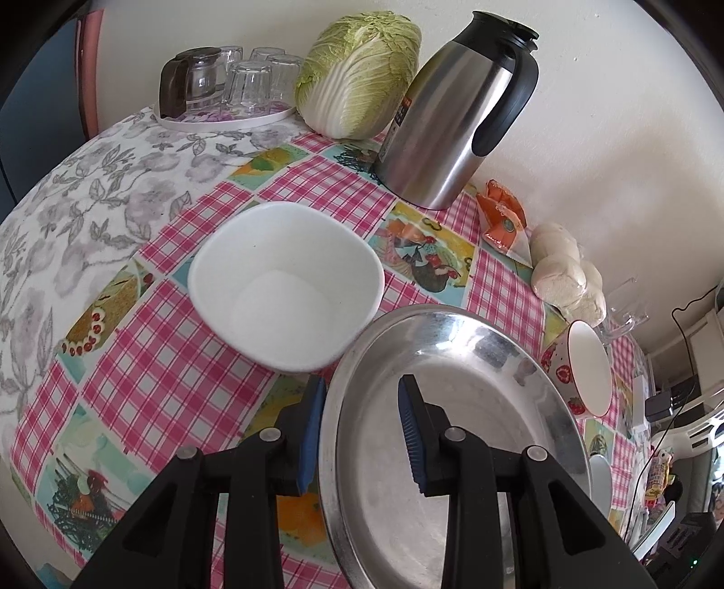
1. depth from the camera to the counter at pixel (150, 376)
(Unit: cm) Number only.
14.9
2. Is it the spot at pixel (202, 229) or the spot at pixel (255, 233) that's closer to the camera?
spot at pixel (255, 233)
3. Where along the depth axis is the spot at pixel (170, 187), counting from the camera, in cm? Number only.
22.4
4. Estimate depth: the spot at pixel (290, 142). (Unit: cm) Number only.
31.8
